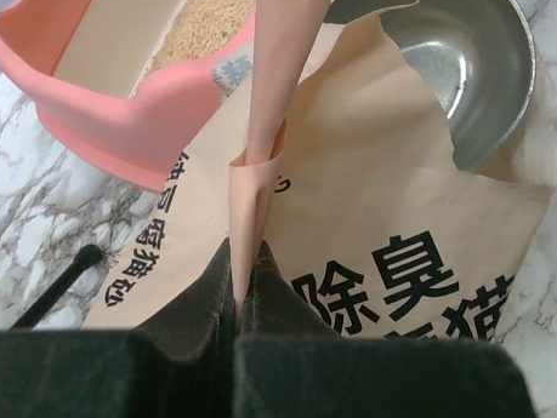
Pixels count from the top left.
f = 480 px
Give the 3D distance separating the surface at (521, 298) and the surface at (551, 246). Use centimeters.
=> 3.7 cm
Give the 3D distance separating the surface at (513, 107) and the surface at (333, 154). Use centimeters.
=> 6.9 cm
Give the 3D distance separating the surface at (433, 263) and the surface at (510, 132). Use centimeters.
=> 5.2 cm
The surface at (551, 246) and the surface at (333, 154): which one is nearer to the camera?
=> the surface at (333, 154)
